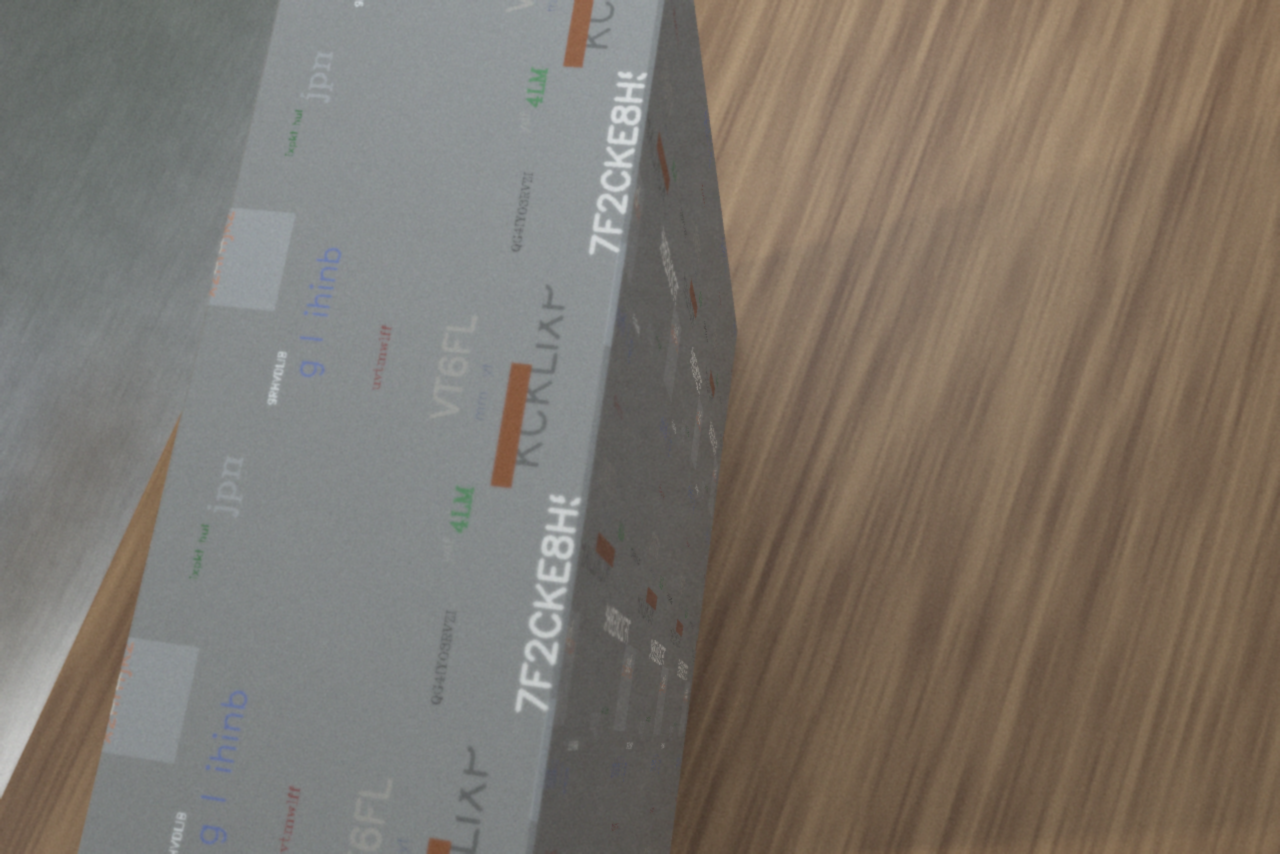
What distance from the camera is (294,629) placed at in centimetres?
17.1

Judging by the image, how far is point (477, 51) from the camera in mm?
190

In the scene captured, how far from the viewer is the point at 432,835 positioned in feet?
0.531

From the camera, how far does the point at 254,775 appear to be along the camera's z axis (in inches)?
6.55

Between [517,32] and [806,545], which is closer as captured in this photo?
[517,32]

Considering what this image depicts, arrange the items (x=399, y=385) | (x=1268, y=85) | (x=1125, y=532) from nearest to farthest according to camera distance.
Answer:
1. (x=399, y=385)
2. (x=1125, y=532)
3. (x=1268, y=85)

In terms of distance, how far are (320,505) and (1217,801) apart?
11.16 inches

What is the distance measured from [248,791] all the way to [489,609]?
4.0 cm

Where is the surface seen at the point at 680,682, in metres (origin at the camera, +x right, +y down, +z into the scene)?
(0.011, 0.069, 0.334)

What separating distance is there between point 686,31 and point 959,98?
219 millimetres

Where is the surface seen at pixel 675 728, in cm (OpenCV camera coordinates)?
(1.0, 8.1, 33.4)

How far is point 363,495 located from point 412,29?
2.89 inches

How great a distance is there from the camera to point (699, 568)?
1.160 feet

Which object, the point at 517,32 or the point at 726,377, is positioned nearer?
the point at 517,32

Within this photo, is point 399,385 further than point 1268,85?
No

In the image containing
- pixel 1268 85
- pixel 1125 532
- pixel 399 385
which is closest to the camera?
pixel 399 385

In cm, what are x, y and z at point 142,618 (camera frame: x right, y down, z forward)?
(-7.0, 2.7, 17.4)

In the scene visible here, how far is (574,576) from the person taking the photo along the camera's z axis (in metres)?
0.169

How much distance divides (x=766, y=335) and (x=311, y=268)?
22.9cm

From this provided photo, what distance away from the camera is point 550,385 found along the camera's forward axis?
0.575ft

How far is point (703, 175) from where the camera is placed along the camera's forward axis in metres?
0.262

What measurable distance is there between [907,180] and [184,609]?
0.963 feet

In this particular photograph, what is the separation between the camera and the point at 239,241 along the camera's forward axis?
0.187 m
